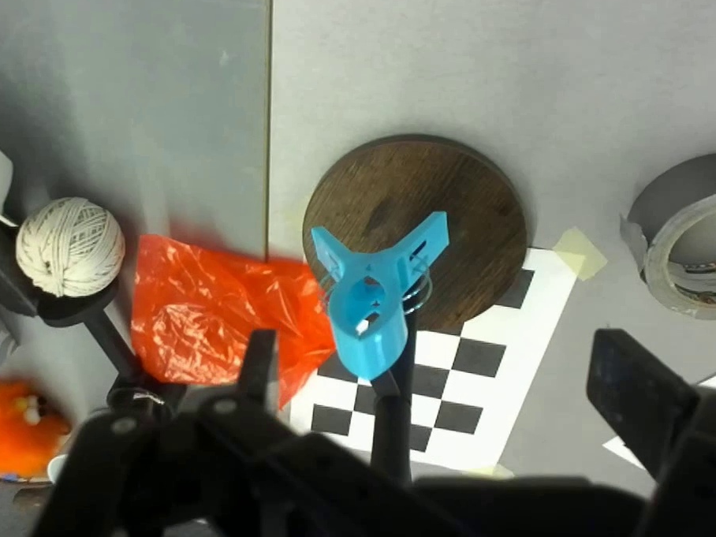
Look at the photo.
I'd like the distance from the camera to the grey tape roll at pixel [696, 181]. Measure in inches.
14.6
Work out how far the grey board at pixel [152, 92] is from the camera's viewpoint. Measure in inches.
16.0
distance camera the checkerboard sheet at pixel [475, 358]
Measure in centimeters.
51.2
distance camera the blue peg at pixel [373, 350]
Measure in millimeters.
244
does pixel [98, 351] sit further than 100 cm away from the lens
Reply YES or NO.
NO
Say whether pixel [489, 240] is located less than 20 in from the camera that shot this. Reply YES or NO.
YES
